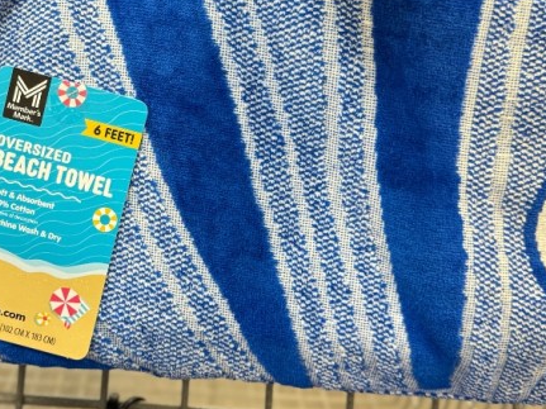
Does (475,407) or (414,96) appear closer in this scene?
(414,96)

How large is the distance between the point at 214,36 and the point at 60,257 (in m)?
0.18

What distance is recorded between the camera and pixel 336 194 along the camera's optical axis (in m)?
0.54

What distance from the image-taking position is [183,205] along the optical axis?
0.53 m

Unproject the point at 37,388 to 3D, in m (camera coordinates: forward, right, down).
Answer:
(1.24, -0.38, 0.30)

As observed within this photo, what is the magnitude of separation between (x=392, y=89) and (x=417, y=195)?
0.25 ft

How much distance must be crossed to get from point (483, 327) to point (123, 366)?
9.9 inches

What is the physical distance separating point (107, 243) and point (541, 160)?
0.98 ft

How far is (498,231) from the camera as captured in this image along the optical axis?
1.85ft

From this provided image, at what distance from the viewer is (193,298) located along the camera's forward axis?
1.77ft

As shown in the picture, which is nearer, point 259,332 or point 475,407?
point 259,332

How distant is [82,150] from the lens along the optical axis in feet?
1.69

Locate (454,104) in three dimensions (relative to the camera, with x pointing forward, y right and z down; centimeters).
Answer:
(54, 12, -7)

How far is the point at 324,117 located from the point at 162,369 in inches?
8.4

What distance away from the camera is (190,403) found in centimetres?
132

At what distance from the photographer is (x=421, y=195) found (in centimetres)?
55

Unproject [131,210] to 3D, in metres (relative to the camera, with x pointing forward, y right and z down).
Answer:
(0.53, -0.10, 0.00)

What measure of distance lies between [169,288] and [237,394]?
32.9 inches

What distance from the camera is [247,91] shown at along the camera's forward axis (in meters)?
0.52

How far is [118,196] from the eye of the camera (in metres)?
0.52
